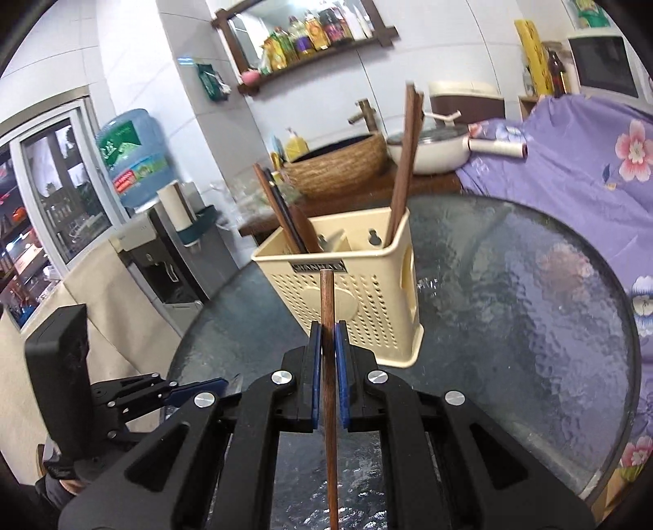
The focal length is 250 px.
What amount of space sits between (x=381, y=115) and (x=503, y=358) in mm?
1072

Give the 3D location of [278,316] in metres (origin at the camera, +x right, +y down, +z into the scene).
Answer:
(-0.080, 0.090, 0.408)

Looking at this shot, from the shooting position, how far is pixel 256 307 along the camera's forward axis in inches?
17.73

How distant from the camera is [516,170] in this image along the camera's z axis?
0.495 meters

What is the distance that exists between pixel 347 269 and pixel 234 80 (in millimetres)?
1273

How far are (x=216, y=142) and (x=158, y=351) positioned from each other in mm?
973

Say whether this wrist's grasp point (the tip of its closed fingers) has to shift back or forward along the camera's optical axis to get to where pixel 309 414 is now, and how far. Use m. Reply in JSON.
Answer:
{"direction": "back", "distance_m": 0.065}

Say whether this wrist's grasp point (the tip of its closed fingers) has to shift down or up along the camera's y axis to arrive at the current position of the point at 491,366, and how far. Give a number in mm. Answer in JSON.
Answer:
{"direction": "down", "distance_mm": 72}

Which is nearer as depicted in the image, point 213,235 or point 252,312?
point 252,312

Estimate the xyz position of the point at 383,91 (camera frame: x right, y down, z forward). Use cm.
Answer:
(24.8, -74.9, 89.4)

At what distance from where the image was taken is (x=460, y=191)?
0.631 metres

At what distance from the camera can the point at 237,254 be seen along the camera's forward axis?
1094mm

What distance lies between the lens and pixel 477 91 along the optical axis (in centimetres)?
61.8

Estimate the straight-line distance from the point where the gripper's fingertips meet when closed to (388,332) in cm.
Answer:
11.3

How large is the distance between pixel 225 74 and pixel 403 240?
1245mm

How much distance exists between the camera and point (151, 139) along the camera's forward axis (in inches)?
28.39

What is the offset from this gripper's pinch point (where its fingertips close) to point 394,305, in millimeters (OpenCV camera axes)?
(54, -2, 67)

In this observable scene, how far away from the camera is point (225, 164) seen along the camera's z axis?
0.888m

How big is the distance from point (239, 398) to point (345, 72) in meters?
1.200

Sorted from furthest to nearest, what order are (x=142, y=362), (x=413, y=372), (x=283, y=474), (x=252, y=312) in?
(x=142, y=362) > (x=252, y=312) > (x=413, y=372) > (x=283, y=474)

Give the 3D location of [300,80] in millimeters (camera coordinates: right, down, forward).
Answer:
(-118, -843, 929)

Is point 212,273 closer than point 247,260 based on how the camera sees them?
Yes

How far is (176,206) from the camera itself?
0.739m

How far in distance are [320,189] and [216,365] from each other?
0.636 meters

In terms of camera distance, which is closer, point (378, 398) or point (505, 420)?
point (378, 398)

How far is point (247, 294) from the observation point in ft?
1.636

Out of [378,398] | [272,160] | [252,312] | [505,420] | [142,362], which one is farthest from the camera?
[272,160]
